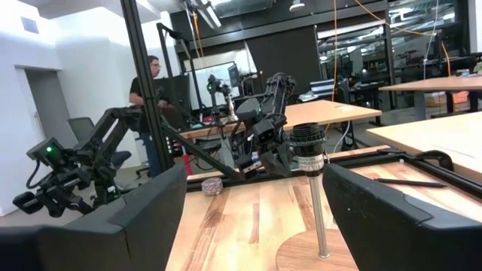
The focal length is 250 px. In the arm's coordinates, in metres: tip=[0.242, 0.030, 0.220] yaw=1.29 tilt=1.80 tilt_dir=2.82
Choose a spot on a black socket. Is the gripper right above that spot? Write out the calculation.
Black socket: pixel (309, 138)
Where the gripper would land: below the image
Error right in the image ~ 0.071 m
Error up in the image ~ 0.191 m
Image right, in the arm's axes = (cos(yaw), sin(yaw)) = (cos(1.29), sin(1.29)) = (0.277, 0.961)
Image up, in the arm's axes = (-sin(yaw), cos(yaw)) = (-0.961, 0.277)
Move = error right * image right + error up * image up = 0.071 * (0.277, 0.961) + 0.191 * (-0.961, 0.277) = (-0.164, 0.121) m
Goal = tip + move = (0.242, 0.030) + (-0.164, 0.121) = (0.078, 0.151) m
Distance to move = sqrt((-0.164)**2 + 0.121**2) = 0.204 m
Lined up (within 0.02 m)? 0.204 >= 0.02, so no
